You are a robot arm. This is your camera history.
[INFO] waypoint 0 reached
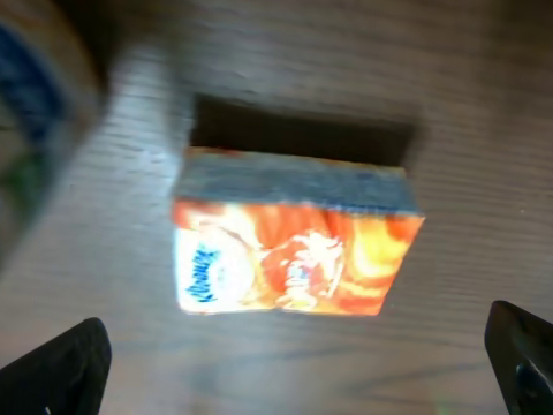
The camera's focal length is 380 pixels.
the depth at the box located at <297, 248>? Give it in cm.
Approximately 11.0 cm.
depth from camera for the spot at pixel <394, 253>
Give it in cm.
Its depth is about 11.3 cm.
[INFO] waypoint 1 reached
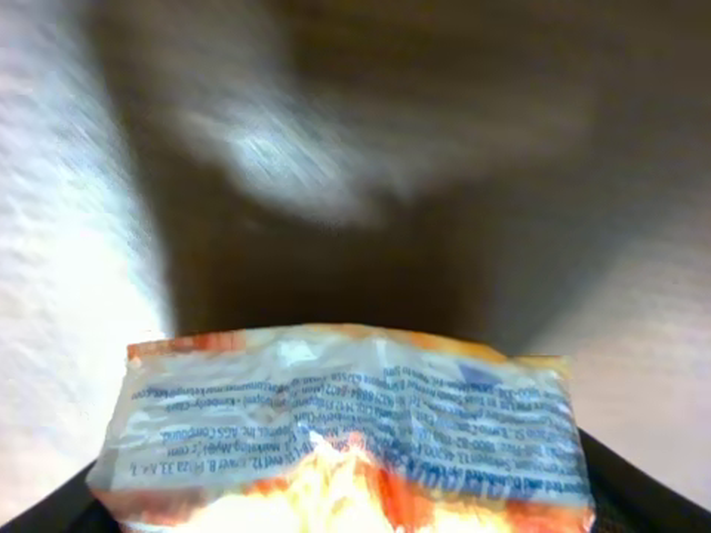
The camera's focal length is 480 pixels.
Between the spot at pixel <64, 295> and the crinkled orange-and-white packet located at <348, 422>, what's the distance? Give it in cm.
Roughly 5.9 cm in a straight line.
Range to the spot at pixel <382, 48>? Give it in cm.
That's 6.2 cm.
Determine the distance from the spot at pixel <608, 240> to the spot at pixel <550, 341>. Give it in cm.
Somewhere around 2.8 cm.
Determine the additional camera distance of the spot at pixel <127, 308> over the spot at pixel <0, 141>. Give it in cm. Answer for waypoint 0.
The spot at pixel <127, 308> is farther by 10.3 cm.
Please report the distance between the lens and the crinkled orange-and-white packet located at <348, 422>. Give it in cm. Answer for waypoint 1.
I'd say 6.4 cm.
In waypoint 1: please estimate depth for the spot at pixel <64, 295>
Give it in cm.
Estimated at 8.6 cm.
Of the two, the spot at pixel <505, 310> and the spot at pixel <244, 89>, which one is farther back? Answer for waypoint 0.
The more distant is the spot at pixel <244, 89>.
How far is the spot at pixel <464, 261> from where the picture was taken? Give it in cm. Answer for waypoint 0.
I'd estimate 16.1 cm.
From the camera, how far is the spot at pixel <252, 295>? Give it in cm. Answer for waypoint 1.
Around 8.9 cm.
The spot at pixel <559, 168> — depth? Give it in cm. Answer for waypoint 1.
It's roughly 7.6 cm from the lens.
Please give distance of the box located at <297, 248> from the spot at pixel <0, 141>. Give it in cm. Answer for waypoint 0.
Just about 7.4 cm.
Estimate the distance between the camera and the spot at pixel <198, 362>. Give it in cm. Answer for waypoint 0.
Its depth is about 20.4 cm.
